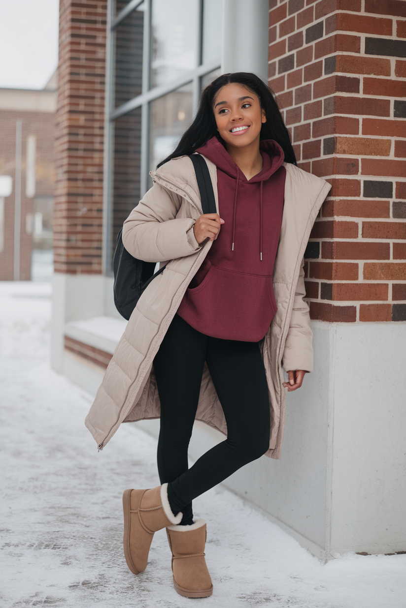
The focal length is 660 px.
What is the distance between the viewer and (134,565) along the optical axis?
8.78 feet

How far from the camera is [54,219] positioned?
25.3 ft

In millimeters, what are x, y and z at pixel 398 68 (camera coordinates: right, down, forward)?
(841, -1014, 2855)

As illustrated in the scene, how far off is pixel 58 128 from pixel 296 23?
4.98 meters

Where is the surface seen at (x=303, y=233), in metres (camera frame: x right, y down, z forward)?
(0.40, -0.28, 2.62)

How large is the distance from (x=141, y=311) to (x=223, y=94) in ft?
2.92

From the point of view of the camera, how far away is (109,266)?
721 cm

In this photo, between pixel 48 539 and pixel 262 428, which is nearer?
pixel 262 428

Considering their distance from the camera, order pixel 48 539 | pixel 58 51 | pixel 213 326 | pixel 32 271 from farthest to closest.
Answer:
pixel 32 271
pixel 58 51
pixel 48 539
pixel 213 326

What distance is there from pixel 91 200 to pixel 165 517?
520cm

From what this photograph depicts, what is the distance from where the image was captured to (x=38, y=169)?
2711 cm

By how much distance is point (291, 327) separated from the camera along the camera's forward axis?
2.66 meters

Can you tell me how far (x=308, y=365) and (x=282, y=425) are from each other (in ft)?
0.89

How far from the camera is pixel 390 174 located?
2.87m

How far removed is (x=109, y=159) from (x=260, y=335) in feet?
17.2

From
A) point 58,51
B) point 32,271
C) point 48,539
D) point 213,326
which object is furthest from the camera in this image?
point 32,271

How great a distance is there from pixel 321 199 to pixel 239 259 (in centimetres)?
46

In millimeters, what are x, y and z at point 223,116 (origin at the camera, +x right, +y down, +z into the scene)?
(80, -721, 2551)

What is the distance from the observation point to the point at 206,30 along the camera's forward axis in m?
5.35

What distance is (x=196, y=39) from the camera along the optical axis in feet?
17.9

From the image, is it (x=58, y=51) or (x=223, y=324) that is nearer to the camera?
(x=223, y=324)

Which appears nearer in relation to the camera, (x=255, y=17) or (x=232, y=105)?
(x=232, y=105)

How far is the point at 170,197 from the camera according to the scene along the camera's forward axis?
2.57 meters
